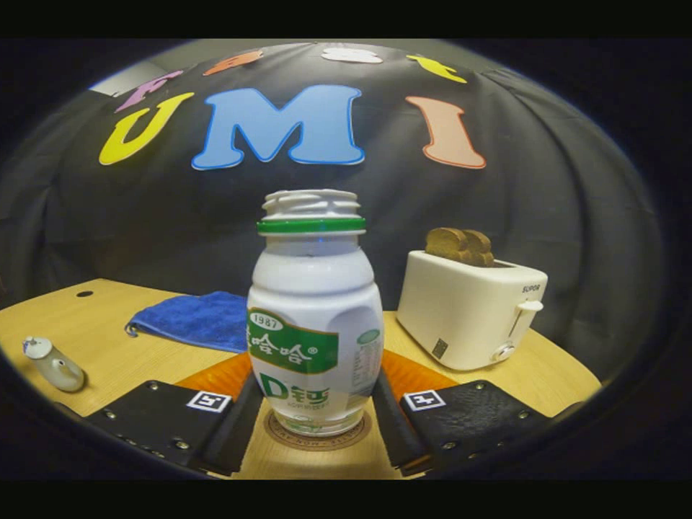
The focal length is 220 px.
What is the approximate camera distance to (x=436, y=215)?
415 millimetres

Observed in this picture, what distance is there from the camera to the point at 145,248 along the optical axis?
0.36 m

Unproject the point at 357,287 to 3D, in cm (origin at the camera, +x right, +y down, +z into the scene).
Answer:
(0.4, 1.2, 8.1)

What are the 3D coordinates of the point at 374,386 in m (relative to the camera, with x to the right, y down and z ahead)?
(0.020, 0.079, 0.102)

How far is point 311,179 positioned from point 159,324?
0.38 m

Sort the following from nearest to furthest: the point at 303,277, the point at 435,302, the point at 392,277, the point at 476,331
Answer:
the point at 303,277, the point at 476,331, the point at 435,302, the point at 392,277

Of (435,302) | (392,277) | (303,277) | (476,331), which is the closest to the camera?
(303,277)

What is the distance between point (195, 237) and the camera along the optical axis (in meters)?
0.38

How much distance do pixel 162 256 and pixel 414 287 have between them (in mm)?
550

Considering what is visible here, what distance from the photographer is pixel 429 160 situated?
38.7 cm

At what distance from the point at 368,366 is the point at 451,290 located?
0.749ft

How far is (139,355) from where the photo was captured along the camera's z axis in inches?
5.89

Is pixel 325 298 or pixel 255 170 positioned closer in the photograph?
pixel 325 298

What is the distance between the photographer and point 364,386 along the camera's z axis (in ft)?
0.30

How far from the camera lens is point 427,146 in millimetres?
379

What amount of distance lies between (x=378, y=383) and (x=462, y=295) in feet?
0.66

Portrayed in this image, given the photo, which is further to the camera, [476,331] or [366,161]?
[366,161]

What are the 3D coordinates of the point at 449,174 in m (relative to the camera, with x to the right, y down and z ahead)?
(0.240, -0.215, 0.397)

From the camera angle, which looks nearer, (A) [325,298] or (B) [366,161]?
(A) [325,298]

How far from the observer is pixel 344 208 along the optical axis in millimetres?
83

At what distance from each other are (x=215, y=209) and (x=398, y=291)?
419mm

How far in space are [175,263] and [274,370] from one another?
0.47m

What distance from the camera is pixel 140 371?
12.2 centimetres
